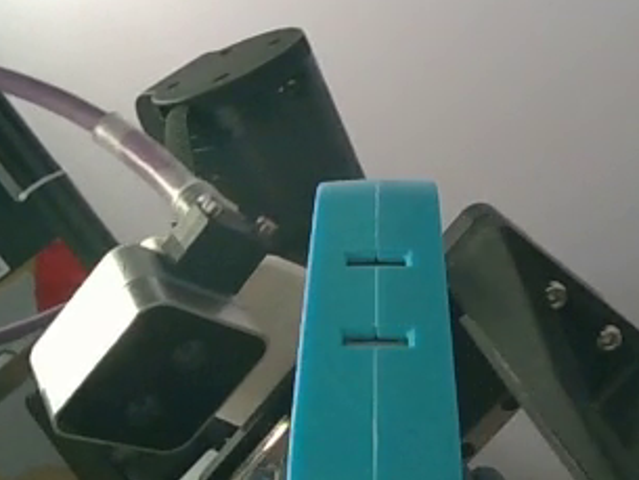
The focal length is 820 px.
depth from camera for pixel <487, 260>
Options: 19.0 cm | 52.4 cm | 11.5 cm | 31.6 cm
19.0 cm

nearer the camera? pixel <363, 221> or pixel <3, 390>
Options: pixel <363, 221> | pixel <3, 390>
pixel <363, 221>

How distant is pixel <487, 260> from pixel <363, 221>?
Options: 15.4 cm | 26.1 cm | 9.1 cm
9.1 cm

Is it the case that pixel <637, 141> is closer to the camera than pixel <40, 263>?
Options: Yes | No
Yes

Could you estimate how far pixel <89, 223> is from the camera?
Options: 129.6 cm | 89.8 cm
89.8 cm

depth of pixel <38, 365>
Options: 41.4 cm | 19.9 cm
19.9 cm

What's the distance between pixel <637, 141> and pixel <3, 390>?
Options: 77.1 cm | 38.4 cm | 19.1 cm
77.1 cm

